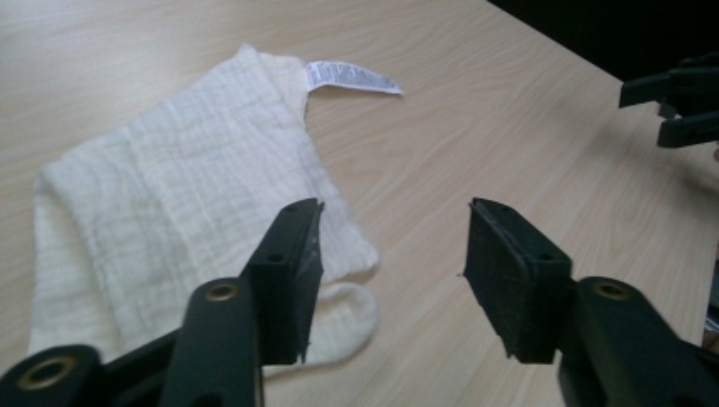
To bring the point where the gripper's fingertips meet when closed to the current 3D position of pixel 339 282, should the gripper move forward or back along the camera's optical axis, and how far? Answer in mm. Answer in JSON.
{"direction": "forward", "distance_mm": 97}

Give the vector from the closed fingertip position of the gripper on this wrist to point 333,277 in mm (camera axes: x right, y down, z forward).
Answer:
(-25, 35, 98)

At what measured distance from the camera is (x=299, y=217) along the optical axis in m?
0.092

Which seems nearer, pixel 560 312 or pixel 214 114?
pixel 560 312

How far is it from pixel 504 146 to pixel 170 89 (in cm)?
28.3

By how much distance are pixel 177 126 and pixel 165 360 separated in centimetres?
22.4

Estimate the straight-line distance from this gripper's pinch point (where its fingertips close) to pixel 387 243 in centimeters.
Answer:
12.5

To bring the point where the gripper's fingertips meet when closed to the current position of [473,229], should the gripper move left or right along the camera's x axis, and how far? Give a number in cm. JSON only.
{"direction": "right", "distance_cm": 2.2}

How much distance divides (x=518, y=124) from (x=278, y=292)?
1.165 ft

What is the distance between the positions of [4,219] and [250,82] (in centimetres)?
17.8

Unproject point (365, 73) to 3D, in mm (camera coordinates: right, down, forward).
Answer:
(5, -124, 352)

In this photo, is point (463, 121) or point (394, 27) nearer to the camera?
point (463, 121)

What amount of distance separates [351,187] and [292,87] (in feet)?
0.369

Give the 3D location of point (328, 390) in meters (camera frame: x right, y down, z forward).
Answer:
(-0.015, 0.089, 0.175)

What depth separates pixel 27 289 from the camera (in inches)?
6.72

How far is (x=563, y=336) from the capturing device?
0.073m

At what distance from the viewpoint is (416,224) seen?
0.826 feet

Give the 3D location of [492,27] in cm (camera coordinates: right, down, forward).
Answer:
(18.3, -24.3, 50.5)

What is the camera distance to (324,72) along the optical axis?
0.334m

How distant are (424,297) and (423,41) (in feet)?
1.062

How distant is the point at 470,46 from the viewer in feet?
1.478

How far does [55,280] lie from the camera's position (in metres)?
0.175

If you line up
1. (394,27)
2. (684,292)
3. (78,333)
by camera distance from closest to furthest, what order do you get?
1. (78,333)
2. (684,292)
3. (394,27)

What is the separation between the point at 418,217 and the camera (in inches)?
10.09

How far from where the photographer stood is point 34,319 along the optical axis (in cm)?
16.4

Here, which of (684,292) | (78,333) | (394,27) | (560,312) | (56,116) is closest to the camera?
(560,312)

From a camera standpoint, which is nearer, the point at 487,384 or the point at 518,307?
the point at 518,307
